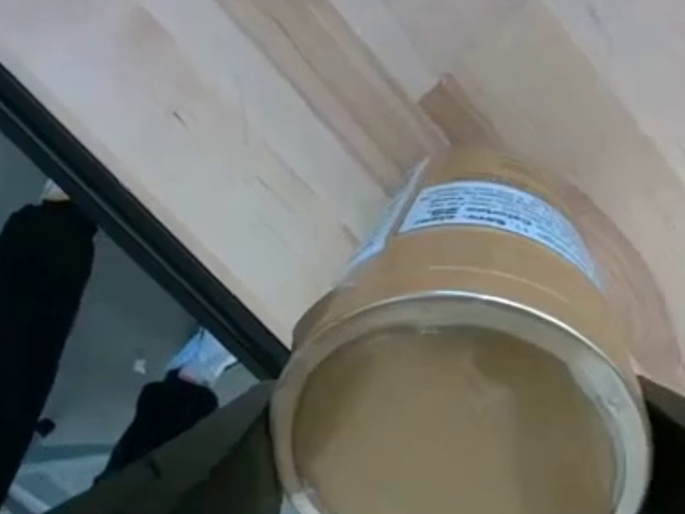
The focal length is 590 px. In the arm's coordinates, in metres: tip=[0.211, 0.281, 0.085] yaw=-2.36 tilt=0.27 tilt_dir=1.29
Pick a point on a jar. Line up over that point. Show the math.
Jar: at (461, 396)
Spot straight below the gripper: (459, 409)
Offset right in the picture: about 0.002 m
Offset up in the picture: about 0.015 m
Picture right, in the arm's axes = (cos(yaw), sin(yaw)) = (cos(-2.36), sin(-2.36)) = (-0.710, -0.704)
Picture up, in the arm's axes = (-sin(yaw), cos(yaw)) = (0.704, -0.710)
Move = offset right * picture right + offset up * picture up = 0.002 * (-0.710, -0.704) + 0.015 * (0.704, -0.710) = (0.009, -0.012) m
New position = tip + move = (0.211, 0.281) + (0.009, -0.012) = (0.220, 0.269) m
Length of the move = sqrt(0.009^2 + (-0.012)^2) = 0.015 m
Lined up already (within 0.02 m)? 0.015 < 0.02, so yes
